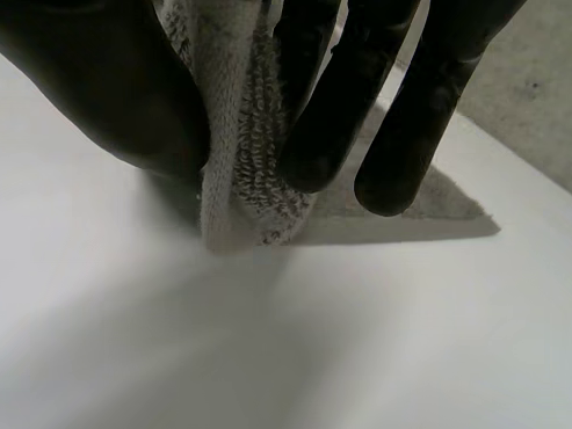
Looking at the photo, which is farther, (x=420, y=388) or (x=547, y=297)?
(x=547, y=297)

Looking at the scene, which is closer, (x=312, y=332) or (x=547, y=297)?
(x=312, y=332)

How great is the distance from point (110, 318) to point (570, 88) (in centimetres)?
59.6

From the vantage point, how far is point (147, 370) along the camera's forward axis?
0.515ft

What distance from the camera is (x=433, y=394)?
21.4 centimetres

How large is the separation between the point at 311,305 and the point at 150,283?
3.00 inches

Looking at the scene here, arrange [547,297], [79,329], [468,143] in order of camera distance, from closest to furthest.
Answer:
[79,329]
[547,297]
[468,143]

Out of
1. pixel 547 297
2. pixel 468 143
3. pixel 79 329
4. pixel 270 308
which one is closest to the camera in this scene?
pixel 79 329

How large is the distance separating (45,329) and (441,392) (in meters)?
0.172

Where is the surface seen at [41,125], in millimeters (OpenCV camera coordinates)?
(-127, -46, 226)

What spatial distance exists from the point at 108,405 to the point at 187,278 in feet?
0.204

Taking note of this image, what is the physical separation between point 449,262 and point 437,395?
4.52 inches

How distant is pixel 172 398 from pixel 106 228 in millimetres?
78

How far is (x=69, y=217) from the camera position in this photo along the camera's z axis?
7.42 inches

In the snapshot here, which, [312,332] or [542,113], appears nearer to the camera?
[312,332]

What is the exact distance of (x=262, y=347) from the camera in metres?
0.187

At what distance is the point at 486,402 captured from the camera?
227mm

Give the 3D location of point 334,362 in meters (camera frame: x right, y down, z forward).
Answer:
(0.021, 0.063, 0.199)

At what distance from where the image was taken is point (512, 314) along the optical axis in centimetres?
29.9

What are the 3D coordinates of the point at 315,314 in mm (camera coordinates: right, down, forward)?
(13, 46, 213)

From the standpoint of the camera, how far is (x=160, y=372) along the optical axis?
15.8 cm

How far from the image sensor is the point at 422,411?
8.01 inches

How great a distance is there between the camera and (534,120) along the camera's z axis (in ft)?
1.948
